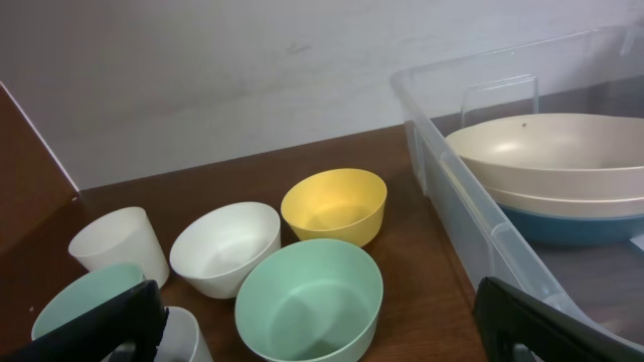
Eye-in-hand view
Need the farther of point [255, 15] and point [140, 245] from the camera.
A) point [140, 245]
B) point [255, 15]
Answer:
B)
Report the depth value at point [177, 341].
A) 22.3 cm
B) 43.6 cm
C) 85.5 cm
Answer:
A)
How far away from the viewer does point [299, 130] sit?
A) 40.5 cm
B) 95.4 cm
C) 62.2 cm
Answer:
C)
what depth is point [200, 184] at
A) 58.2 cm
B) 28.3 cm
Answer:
A)
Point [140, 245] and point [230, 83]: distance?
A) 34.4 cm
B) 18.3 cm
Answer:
A)
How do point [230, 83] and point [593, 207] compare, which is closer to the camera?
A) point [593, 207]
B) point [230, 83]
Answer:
A)
